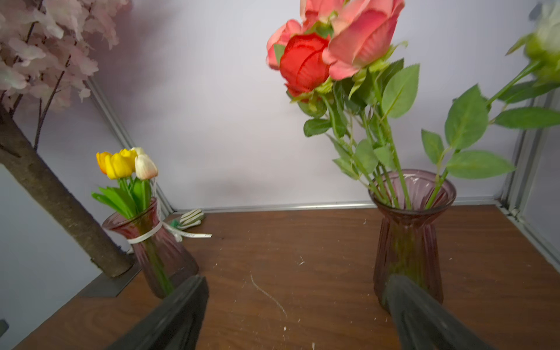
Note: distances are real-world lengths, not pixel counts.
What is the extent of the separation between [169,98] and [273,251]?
55.3 cm

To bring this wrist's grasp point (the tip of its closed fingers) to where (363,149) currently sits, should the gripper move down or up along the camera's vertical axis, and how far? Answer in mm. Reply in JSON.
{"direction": "up", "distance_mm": 80}

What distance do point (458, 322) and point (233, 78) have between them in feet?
1.945

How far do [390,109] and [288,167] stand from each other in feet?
1.347

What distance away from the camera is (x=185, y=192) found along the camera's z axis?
827mm

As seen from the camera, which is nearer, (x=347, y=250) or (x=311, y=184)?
(x=347, y=250)

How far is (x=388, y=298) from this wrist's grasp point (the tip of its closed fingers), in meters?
0.051

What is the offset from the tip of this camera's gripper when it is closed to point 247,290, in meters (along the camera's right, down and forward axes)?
(-0.089, 0.197, 0.355)

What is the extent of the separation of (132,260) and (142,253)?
0.963ft

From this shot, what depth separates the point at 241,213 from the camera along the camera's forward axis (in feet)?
2.465

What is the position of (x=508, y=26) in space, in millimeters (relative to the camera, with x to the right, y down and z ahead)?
(402, -250, 353)

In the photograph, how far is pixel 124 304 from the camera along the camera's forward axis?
51.7 cm

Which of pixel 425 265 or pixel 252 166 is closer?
pixel 425 265

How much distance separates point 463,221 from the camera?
0.448m

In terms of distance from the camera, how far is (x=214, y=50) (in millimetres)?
519

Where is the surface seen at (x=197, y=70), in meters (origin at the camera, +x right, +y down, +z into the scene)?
(-0.253, -0.279, 0.560)

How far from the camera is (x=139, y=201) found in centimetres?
40.1

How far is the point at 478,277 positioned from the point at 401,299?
0.404m

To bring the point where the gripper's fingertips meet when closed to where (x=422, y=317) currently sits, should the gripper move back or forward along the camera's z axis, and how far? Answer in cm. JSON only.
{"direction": "back", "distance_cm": 2.5}

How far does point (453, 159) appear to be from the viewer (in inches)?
8.58

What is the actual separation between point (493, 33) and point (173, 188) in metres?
1.032

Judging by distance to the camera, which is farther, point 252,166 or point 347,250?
point 252,166

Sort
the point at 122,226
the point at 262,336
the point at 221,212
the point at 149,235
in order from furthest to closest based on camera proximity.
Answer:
1. the point at 221,212
2. the point at 149,235
3. the point at 122,226
4. the point at 262,336

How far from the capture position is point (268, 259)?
0.514 meters

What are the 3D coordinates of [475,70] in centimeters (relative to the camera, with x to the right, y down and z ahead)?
(37.7, -19.4, 39.0)

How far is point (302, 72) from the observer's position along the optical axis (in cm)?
23.7

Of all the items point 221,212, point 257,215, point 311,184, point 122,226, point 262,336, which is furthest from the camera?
point 221,212
